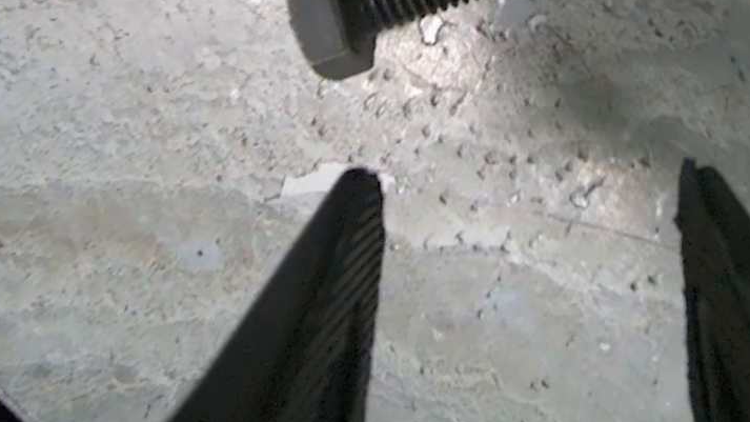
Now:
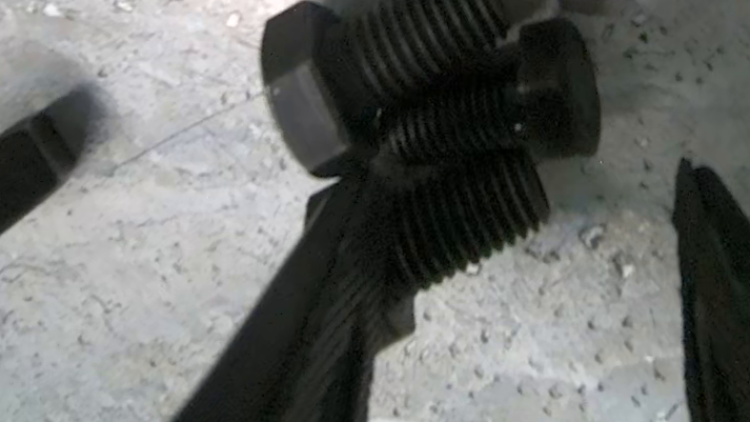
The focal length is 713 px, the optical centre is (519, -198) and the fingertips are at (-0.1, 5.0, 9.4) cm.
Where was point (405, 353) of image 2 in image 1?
[365, 107]
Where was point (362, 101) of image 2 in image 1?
out of view
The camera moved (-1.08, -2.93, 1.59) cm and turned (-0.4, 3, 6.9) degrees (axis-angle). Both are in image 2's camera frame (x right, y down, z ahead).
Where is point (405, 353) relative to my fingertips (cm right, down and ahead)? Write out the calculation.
Match in image 1: (365, 107)
Lens distortion: small
With the camera's turn undone = (365, 107) rotated by (0.4, -3, -6.9) degrees = (364, 123)
Shift in y = 123 - 353 = -230 px
Pixels from centre = 123 - (-198) = 321 px
Depth = (focal length * move down - pixels from centre * move ahead) / shift = (713 * (-2.93) - 321 * 1.59) / (-230) = (-2089.09 - 510.39) / (-230) = -2599.48 / (-230) = 11.3 cm
Right of the camera: about -1.8 cm
Down from the camera: about 8.2 cm
From the fingertips = (right, down, depth) - fingertips = (-1.8, 8.2, 11.3) - (-0.1, 5.0, 9.4) = (-1.7, 3.2, 1.9) cm
Between the fingers? no
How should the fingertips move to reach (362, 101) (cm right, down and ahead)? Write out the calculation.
Match in image 1: out of view, so can't triangulate
Depth by eye: about 10.1 cm
Right of the camera: about -2.2 cm
Down from the camera: about 4.0 cm
From the fingertips = (right, down, depth) - fingertips = (-2.2, 4.0, 10.1) - (-0.1, 5.0, 9.4) = (-2.1, -1.0, 0.7) cm
Between the fingers? maybe
